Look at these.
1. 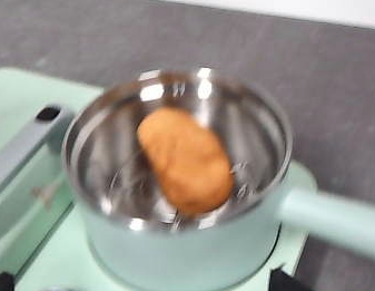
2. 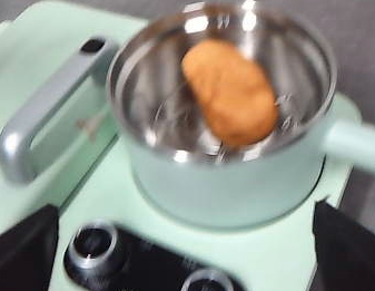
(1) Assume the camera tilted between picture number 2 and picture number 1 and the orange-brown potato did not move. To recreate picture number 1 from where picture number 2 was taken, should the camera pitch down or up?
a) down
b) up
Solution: b)
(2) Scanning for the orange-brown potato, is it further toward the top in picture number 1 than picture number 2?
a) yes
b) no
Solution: b)
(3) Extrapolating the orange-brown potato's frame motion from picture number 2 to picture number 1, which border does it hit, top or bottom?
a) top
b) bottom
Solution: b)
